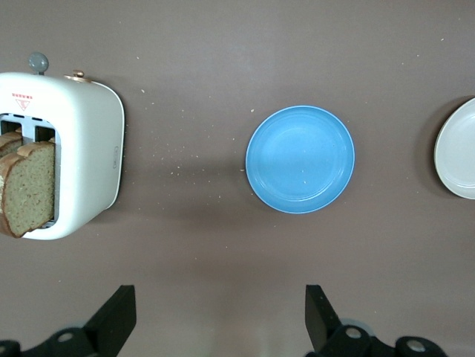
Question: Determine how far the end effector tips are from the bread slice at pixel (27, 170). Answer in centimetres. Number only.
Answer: 30.9

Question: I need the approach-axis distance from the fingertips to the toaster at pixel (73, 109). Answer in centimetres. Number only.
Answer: 21.3

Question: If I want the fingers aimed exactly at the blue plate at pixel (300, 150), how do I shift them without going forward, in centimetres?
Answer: 12.3 right; 8.7 up

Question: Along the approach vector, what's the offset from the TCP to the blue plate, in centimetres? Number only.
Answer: 37.9

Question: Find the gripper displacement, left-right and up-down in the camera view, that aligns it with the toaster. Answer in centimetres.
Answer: 20.3 left; 13.6 up

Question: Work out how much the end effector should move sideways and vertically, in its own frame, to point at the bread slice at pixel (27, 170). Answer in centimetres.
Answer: 24.3 left; 6.0 up

